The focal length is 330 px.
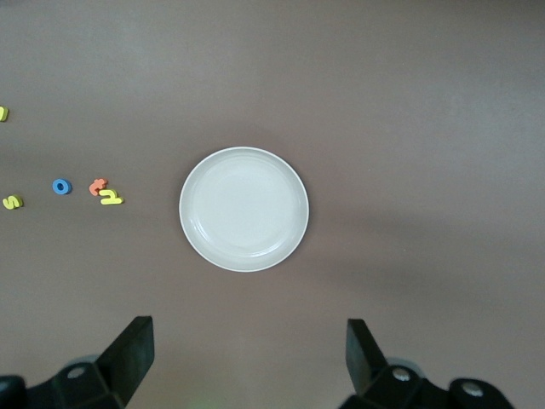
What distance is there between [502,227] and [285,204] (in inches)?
13.97

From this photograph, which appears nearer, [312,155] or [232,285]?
[312,155]

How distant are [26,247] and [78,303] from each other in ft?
0.422

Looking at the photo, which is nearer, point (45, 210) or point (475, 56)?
point (475, 56)

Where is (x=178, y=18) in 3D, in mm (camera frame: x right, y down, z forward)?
(-137, -268, 467)

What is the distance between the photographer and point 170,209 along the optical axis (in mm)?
533

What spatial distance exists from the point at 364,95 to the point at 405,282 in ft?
1.027

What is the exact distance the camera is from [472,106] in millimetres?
488

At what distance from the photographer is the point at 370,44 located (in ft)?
1.544

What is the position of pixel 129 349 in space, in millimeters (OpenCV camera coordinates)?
(-55, 55, 125)

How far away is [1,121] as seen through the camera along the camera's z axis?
0.501 metres

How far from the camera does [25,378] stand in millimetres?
612

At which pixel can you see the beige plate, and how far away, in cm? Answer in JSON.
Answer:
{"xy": [244, 209], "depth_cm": 52.5}

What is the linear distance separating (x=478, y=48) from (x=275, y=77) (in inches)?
11.58

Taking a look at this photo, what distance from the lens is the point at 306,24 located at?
466 mm

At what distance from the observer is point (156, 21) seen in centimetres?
46.9

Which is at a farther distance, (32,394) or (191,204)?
(191,204)

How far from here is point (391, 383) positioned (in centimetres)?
10.1
